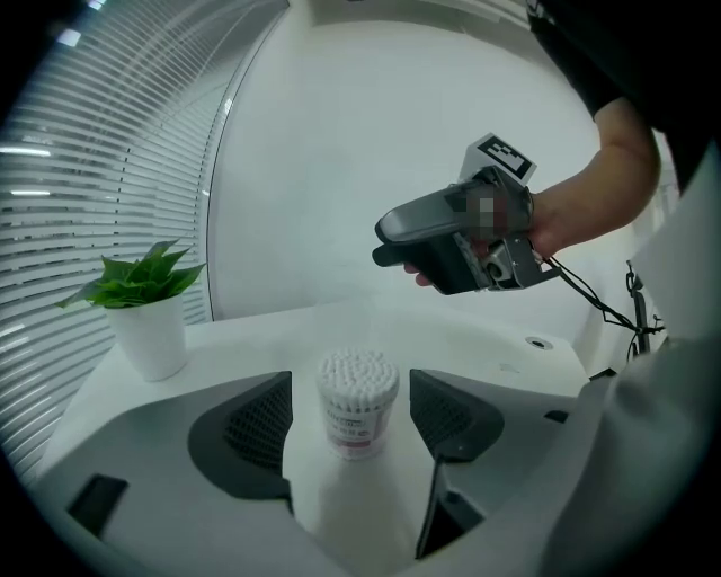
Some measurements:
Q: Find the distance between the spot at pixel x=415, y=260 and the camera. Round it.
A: It's roughly 17 centimetres from the lens.
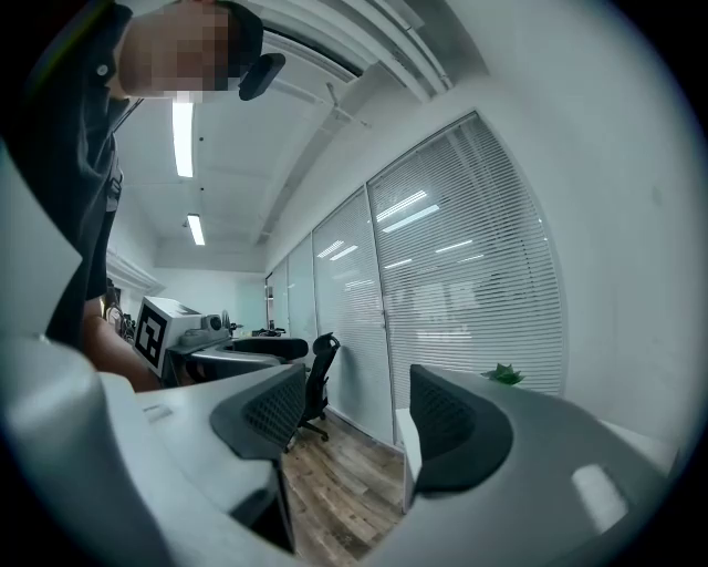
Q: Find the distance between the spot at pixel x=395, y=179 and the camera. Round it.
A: It's roughly 126 centimetres from the lens.
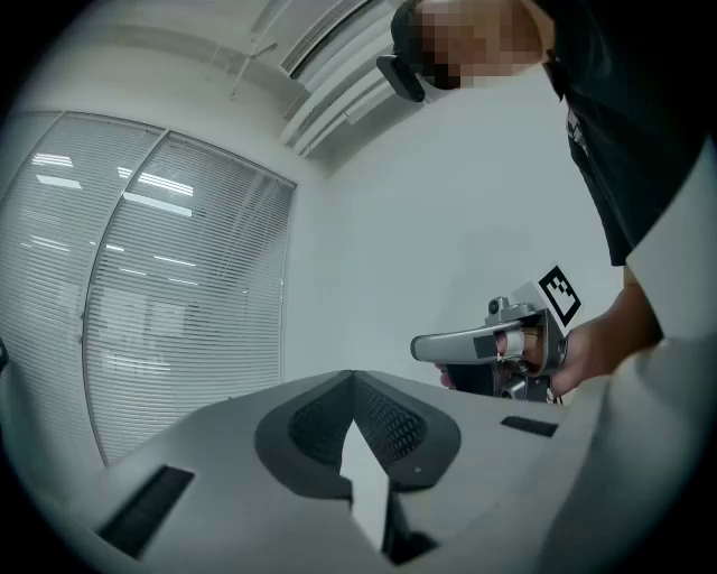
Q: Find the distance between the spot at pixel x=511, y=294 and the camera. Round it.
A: It's roughly 51 centimetres from the lens.
